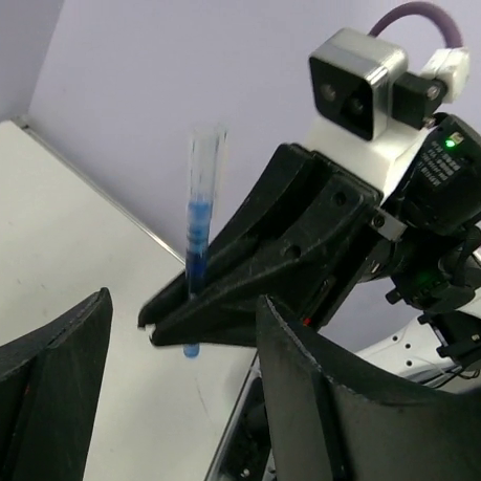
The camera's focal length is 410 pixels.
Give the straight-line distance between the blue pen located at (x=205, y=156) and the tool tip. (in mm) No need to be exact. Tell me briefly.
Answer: 53mm away.
